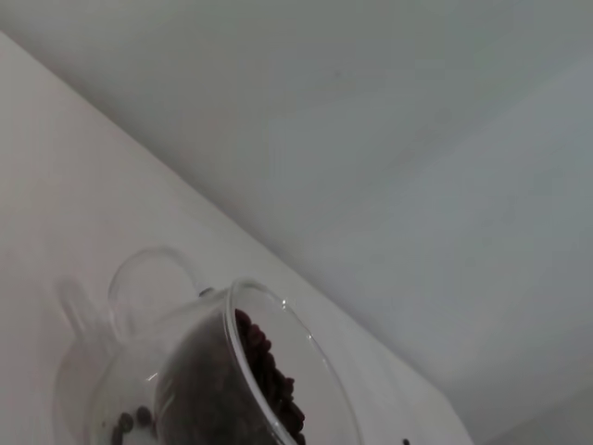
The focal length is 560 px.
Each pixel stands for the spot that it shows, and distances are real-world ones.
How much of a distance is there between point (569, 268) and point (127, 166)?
63.6 centimetres

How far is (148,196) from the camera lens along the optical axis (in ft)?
1.309

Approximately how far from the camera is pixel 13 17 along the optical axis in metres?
0.364

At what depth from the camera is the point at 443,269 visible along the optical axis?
700 millimetres

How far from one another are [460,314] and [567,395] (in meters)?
0.439

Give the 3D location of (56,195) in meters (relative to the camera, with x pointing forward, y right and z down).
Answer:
(0.300, -0.123, -0.016)

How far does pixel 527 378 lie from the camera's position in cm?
99.7

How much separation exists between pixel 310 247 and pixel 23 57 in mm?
334

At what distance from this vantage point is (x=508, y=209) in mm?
655

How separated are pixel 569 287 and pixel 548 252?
4.62 inches

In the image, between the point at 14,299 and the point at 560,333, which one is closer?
the point at 14,299

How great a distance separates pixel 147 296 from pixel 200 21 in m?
0.204

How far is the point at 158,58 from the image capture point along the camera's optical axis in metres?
0.414

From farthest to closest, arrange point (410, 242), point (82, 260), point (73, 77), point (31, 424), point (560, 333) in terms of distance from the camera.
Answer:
point (560, 333) > point (410, 242) > point (73, 77) > point (82, 260) > point (31, 424)

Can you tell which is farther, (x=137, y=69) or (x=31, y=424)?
(x=137, y=69)

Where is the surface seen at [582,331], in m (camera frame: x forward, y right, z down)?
(0.930, 0.476, 0.174)

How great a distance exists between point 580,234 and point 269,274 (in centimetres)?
44.3

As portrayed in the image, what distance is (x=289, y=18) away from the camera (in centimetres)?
42.2

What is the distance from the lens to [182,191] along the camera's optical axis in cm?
46.0

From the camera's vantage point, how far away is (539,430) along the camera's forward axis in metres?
1.057

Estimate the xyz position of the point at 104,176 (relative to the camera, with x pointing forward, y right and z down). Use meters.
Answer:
(0.359, -0.118, -0.031)

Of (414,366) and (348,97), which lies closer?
(348,97)

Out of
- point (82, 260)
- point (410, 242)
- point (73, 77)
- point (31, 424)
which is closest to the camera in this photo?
point (31, 424)
